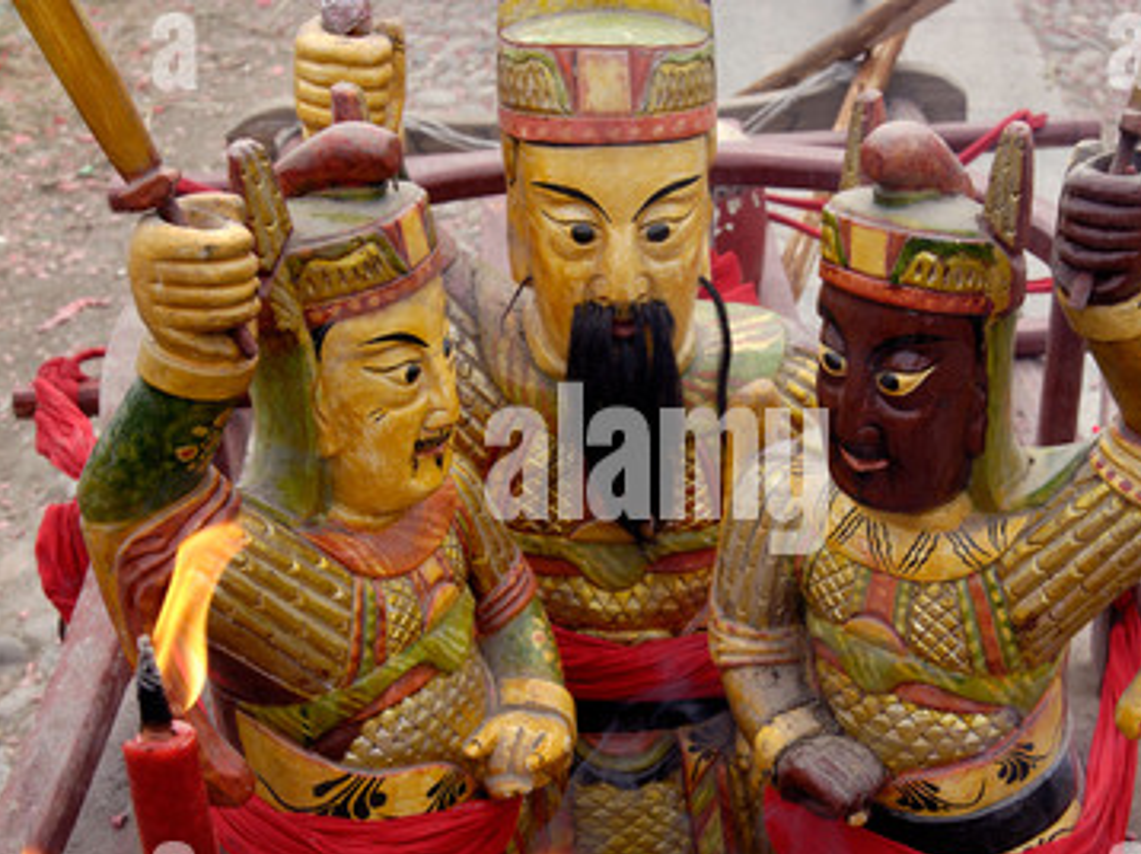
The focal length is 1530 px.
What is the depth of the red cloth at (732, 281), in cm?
332.6
